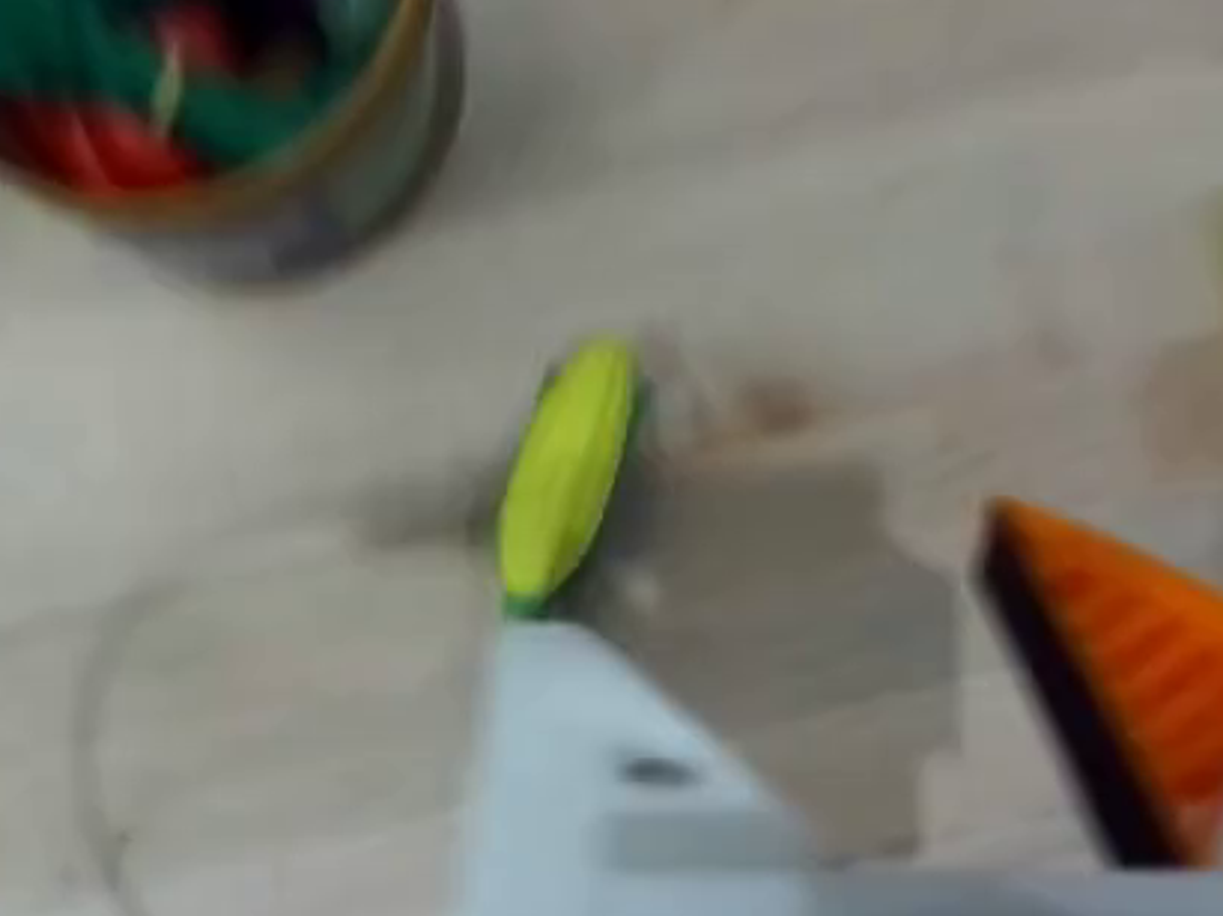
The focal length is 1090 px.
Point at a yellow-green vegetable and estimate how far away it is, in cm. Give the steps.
Position in the image: (565, 469)
Edge pixels: (516, 457), (612, 492)
Apparent size = sqrt((612 - 516)^2 + (492 - 457)^2) = 102 px
Physical size: about 3.2 cm
Depth = focal length * physical size / apparent size = 1090 * 3.2 / 102 = 34.2 cm
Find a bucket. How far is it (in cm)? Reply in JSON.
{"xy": [150, 82], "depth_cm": 28.2}
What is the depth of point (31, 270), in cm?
36.0
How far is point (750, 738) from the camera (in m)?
0.359
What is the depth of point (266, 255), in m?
0.313
